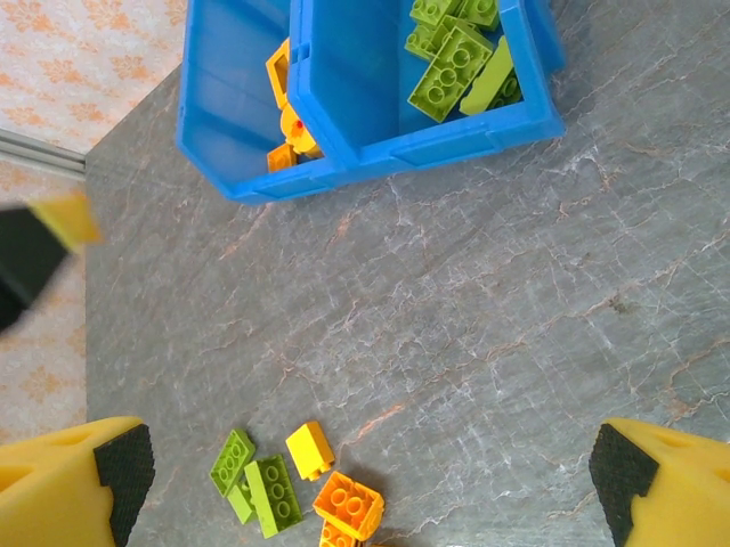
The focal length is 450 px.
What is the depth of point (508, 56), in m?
0.299
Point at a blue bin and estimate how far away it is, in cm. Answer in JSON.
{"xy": [354, 74], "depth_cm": 33.7}
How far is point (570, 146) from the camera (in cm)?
30.3
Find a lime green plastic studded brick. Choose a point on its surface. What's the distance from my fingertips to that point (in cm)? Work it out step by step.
Where the fingertips would meet: pixel (371, 437), depth ≈ 9.3 cm
Lime green plastic studded brick: pixel (267, 478), depth ≈ 40.4 cm
Forward = object depth − fingertip depth = 40.4 − 9.3 = 31.1 cm
Right of the fingertips ≈ -9.3 cm
Down from the fingertips ≈ 15.5 cm
Total distance = √(forward² + right² + down²) = √(31.1² + (-9.3)² + 15.5²) = 36.0 cm
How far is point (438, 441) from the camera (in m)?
0.335
